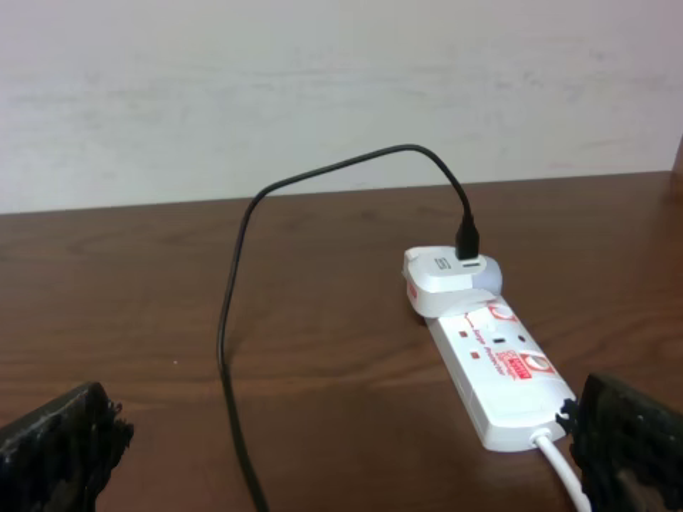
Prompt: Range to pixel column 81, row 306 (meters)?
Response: Roughly 0.410 m.

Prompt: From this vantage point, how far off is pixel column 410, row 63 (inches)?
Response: It's 21.9 in away.

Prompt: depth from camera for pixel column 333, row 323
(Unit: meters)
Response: Around 0.382 m.

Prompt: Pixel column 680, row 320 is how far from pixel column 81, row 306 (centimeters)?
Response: My estimate is 51.4 cm.

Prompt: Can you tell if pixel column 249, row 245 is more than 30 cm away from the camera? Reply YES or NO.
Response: YES

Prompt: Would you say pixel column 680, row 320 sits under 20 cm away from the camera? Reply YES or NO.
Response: NO

